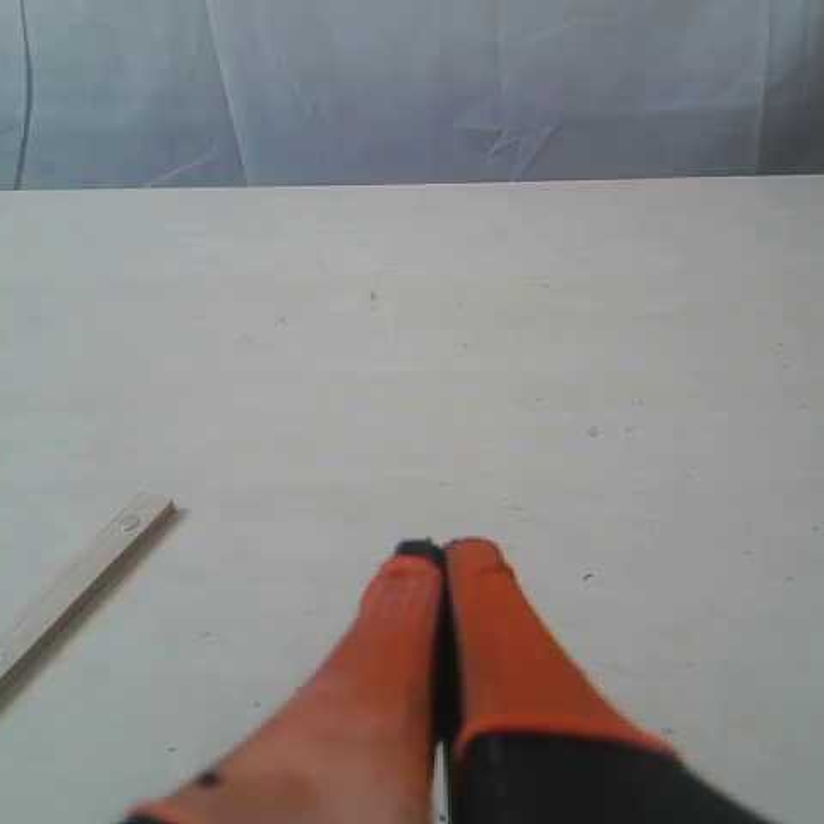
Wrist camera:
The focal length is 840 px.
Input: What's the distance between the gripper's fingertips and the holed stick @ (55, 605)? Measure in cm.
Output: 27.3 cm
